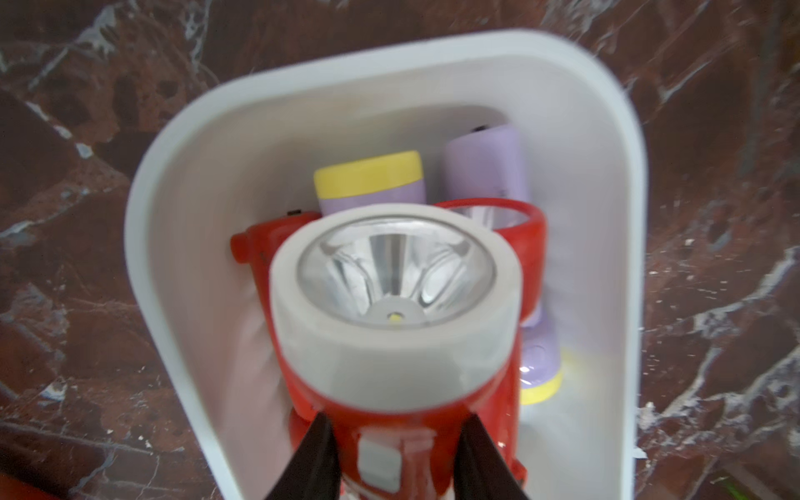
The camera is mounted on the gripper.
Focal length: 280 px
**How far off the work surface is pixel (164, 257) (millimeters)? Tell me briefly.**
Relative to the work surface, the height of pixel (164, 257) is 61mm.

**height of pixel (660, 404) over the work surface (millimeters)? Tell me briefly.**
Relative to the work surface, the height of pixel (660, 404) is 0mm.

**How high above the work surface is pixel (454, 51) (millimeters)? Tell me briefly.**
Relative to the work surface, the height of pixel (454, 51) is 66mm.

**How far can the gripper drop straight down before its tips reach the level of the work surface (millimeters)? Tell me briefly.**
To bring its tips level with the work surface, the hand must descend 71mm.

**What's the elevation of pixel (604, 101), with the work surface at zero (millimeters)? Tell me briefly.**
Pixel (604, 101) is 65mm above the work surface.

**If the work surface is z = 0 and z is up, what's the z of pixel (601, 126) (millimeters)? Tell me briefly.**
Relative to the work surface, the height of pixel (601, 126) is 61mm.

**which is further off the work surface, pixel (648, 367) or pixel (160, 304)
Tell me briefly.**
The one that's higher is pixel (160, 304).

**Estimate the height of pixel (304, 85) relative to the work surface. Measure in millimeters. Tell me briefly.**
Pixel (304, 85) is 66mm above the work surface.

